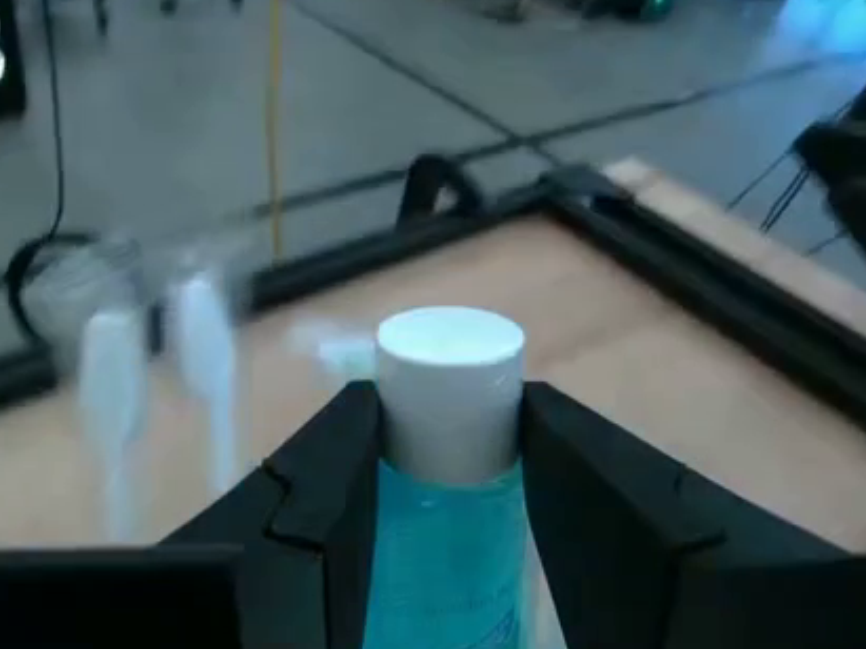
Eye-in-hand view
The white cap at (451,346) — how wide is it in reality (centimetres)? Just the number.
2.0
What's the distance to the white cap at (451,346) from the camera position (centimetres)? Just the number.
10.1
